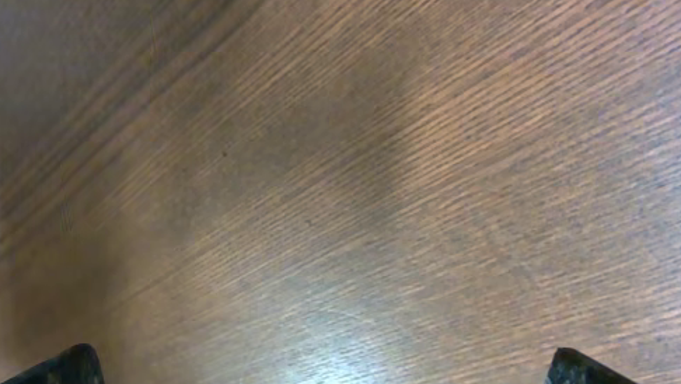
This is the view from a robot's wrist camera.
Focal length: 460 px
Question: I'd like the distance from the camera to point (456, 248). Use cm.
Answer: 18.0 centimeters.

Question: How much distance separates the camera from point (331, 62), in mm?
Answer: 181 millimeters.

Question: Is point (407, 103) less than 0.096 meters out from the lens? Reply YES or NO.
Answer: NO.

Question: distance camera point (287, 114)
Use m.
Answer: 0.194 meters.

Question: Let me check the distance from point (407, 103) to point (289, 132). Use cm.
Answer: 5.2 centimeters.

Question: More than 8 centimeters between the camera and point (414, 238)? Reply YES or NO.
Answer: YES.

